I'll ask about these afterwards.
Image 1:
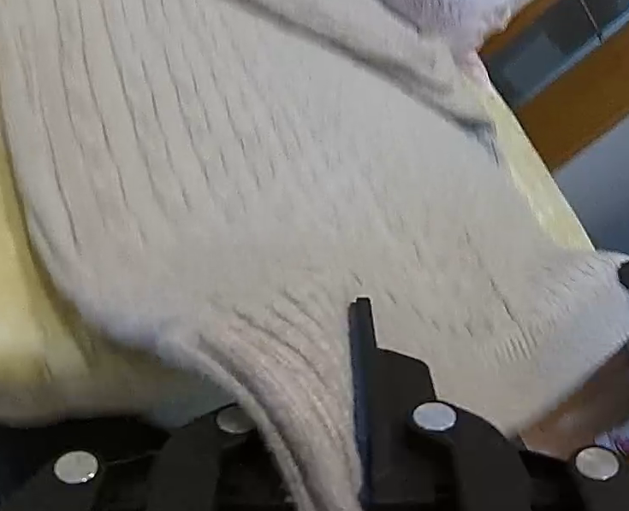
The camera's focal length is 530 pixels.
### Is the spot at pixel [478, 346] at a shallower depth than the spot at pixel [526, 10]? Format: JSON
{"value": true}

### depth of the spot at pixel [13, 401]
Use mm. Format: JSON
{"value_mm": 109}

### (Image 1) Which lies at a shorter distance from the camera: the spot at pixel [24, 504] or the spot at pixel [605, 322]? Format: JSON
{"value": "spot at pixel [24, 504]"}

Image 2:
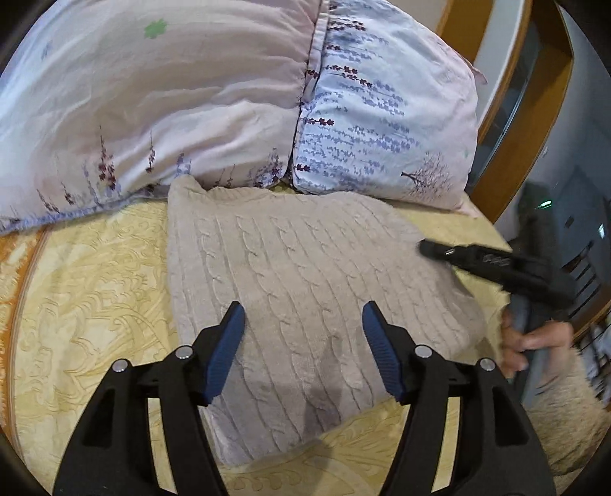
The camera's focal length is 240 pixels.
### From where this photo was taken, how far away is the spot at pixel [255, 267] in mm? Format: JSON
{"value_mm": 151}

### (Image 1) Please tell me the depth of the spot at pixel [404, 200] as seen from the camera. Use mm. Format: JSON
{"value_mm": 270}

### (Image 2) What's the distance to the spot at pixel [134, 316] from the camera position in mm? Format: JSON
{"value_mm": 140}

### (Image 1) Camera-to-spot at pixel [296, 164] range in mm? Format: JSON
{"value_mm": 216}

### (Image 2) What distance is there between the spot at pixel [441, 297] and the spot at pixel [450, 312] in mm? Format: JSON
{"value_mm": 17}

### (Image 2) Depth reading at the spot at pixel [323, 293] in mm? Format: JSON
{"value_mm": 149}

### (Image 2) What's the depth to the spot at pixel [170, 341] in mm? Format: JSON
{"value_mm": 141}

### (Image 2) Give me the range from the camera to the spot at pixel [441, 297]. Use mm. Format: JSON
{"value_mm": 184}

